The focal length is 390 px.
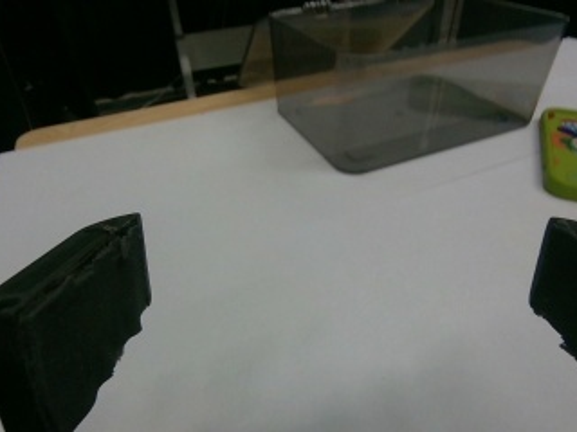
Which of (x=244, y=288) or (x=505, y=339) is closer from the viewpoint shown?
(x=505, y=339)

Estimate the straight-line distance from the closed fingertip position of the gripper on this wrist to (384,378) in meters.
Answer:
0.11

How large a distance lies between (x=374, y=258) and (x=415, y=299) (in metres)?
0.04

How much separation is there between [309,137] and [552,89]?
318 millimetres

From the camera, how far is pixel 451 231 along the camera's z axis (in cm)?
27.1

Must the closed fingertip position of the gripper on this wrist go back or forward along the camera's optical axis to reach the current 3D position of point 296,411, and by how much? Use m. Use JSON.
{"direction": "forward", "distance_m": 0.068}

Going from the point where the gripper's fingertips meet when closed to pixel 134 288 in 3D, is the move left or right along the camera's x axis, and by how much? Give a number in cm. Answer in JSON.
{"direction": "left", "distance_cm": 4.5}

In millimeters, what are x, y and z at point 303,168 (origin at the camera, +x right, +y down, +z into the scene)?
(14, -42, 344)

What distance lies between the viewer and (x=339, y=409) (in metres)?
0.18

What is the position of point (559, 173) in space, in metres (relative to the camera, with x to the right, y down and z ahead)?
(0.215, -0.034, 0.299)

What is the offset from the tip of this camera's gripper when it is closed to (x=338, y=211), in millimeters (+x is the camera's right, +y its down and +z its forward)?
(24, -11, 181)

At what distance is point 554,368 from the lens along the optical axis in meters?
0.19

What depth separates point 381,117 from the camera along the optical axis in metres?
0.30

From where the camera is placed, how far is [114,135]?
1.341ft

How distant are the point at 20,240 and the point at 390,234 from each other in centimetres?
26.5

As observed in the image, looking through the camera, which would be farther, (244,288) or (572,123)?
(572,123)

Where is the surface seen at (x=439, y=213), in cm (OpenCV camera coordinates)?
(11.2, -0.2, 28.7)

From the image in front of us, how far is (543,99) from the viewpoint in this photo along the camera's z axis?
0.43m

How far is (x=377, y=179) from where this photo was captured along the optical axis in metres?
0.33

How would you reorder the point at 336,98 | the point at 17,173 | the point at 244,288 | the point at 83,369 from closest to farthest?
the point at 83,369 → the point at 244,288 → the point at 336,98 → the point at 17,173

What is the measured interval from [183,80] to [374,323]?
1687mm

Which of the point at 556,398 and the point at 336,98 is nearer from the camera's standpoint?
the point at 556,398

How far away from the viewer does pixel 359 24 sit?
0.44m

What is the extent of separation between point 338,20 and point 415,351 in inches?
14.31

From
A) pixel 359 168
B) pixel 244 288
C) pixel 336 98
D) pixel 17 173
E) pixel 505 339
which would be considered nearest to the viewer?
pixel 505 339

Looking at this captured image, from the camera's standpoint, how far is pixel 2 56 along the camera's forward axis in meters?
1.15
